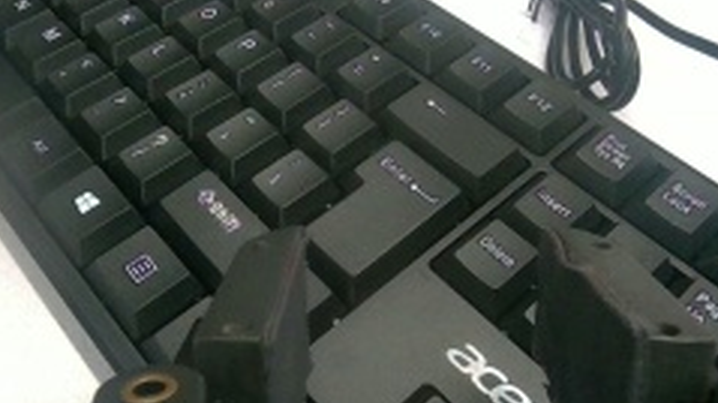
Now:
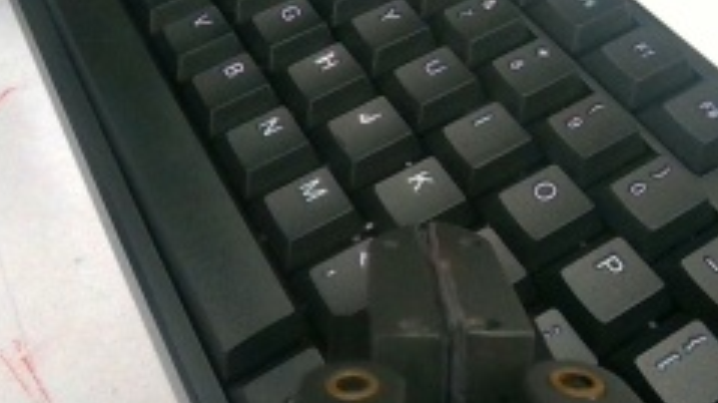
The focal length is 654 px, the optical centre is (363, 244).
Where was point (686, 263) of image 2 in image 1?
[294, 36]
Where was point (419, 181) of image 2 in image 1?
[125, 19]
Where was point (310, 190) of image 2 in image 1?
[50, 34]
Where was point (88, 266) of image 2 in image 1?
out of view
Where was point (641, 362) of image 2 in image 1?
[260, 86]
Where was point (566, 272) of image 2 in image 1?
[218, 51]
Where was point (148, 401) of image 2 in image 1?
out of view
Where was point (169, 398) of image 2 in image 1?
out of view
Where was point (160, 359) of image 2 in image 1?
out of view
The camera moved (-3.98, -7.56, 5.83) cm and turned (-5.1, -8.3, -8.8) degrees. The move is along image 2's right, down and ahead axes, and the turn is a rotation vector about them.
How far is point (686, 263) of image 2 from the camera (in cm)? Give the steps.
Match in image 1: (294, 36)
Lens distortion: small
Corrected for the turn = (294, 36) rotated by (5.1, 8.3, 8.8) degrees = (426, -31)
Parallax in y = -31 - 263 = -294 px
Pixels from centre = -31 - 244 = -275 px
Depth = (focal length × move down - pixels from centre × move ahead) / parallax = (654 × (-7.56) - (-275) × 5.83) / (-294) = (-4944.24 - (-1603.25)) / (-294) = -3340.99 / (-294) = 11.4 cm
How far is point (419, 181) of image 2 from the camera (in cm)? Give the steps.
Match in image 1: (125, 19)
Lens distortion: small
Corrected for the turn = (125, 19) rotated by (5.1, 8.3, 8.8) degrees = (262, -65)
Parallax in y = -65 - 181 = -246 px
Pixels from centre = -65 - 244 = -309 px
Depth = (focal length × move down - pixels from centre × move ahead) / parallax = (654 × (-7.56) - (-309) × 5.83) / (-246) = (-4944.24 - (-1801.47)) / (-246) = -3142.77 / (-246) = 12.8 cm
